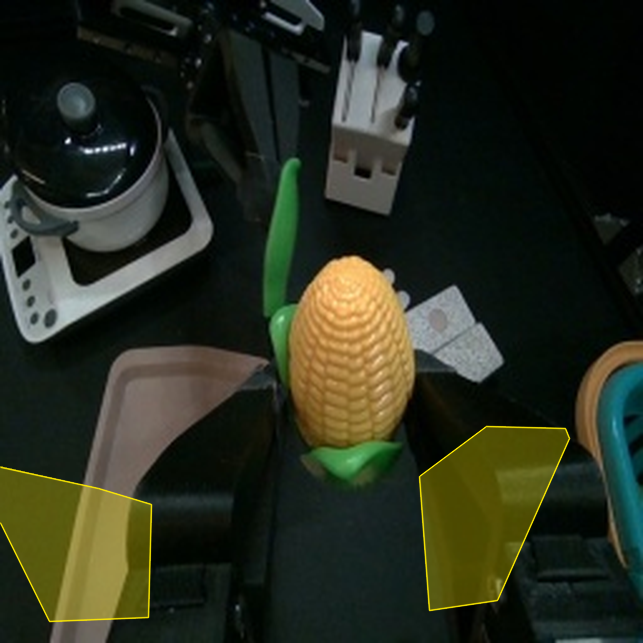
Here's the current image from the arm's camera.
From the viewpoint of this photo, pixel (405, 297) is 16 in away.
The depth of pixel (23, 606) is 11 in.
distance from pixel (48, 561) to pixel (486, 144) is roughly 23 in
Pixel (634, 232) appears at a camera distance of 17 in.
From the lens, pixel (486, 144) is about 20 in away.
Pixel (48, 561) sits 12 in from the camera.
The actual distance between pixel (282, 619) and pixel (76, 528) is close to 7 in.
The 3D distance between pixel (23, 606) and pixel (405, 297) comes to 15 in.
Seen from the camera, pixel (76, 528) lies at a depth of 12 in.
